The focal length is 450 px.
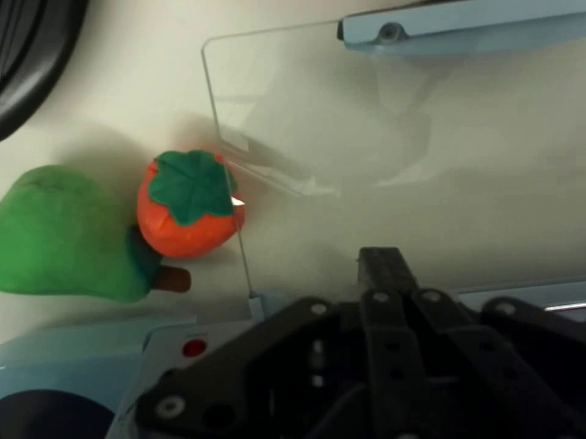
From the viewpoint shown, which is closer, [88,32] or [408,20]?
[408,20]

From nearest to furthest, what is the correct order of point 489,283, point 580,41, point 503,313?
1. point 503,313
2. point 580,41
3. point 489,283

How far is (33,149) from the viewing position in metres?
0.237

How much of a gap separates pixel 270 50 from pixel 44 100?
4.58 inches

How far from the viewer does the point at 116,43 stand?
214 mm

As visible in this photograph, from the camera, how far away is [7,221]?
0.636 ft

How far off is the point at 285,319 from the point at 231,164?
0.454 feet

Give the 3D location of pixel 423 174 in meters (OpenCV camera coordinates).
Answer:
(0.071, -0.025, 0.241)

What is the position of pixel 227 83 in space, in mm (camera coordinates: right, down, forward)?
(-32, -67, 221)

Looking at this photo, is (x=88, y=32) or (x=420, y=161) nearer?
(x=88, y=32)

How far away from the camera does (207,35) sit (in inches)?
8.35

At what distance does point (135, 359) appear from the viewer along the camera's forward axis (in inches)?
9.63

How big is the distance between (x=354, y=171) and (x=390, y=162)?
0.77 inches

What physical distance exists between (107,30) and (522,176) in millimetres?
223

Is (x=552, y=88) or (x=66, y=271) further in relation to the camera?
(x=552, y=88)

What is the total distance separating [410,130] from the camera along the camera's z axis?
231 millimetres

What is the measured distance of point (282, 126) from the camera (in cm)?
23.0

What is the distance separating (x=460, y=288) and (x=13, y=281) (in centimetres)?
23.3

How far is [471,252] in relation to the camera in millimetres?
262

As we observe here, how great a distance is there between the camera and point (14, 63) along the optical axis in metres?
0.199

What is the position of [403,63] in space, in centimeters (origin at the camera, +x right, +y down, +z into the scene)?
(5.3, -7.6, 21.7)

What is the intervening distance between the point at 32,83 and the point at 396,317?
18.5 cm

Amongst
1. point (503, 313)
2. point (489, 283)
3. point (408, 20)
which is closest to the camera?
point (503, 313)
